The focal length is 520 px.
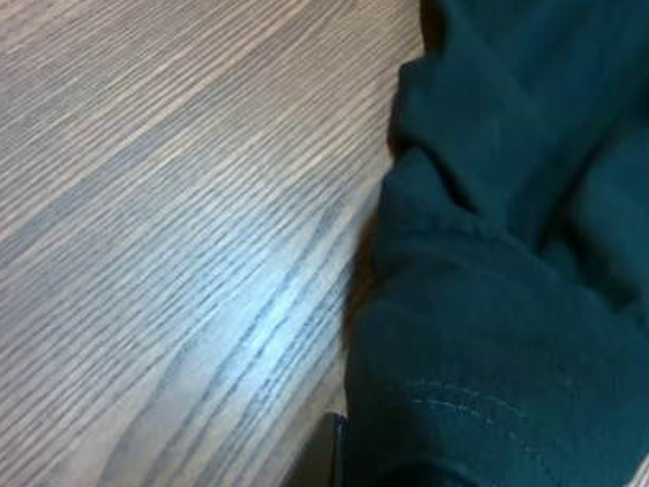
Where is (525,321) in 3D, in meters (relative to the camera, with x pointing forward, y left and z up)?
(0.196, -0.078, -0.030)

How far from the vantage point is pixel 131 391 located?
231 mm

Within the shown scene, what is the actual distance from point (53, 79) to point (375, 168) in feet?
0.568

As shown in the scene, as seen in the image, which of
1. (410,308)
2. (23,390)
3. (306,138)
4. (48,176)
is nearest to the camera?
(410,308)

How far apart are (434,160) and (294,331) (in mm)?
113

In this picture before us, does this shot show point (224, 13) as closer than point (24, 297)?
No

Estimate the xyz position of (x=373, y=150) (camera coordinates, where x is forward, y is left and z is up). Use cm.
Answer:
(29.1, -2.8, 5.2)

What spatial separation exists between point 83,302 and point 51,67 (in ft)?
0.416

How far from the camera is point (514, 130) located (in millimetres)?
275

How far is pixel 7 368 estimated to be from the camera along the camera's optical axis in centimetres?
22.7

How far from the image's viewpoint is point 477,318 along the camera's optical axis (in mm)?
193

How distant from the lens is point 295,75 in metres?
0.299

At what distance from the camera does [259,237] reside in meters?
0.264

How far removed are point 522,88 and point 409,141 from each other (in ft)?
0.234

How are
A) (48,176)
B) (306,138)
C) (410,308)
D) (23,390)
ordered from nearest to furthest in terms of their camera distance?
(410,308) → (23,390) → (48,176) → (306,138)

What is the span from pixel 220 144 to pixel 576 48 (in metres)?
0.210

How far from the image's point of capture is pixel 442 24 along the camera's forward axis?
1.024 ft

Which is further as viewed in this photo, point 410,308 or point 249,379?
point 249,379

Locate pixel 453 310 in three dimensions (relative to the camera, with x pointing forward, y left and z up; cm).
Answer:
(19.6, -5.0, -2.6)

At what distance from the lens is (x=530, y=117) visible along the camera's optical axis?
0.280m

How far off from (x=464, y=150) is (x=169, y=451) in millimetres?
201

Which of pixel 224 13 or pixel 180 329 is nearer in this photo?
pixel 180 329

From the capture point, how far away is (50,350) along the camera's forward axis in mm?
232
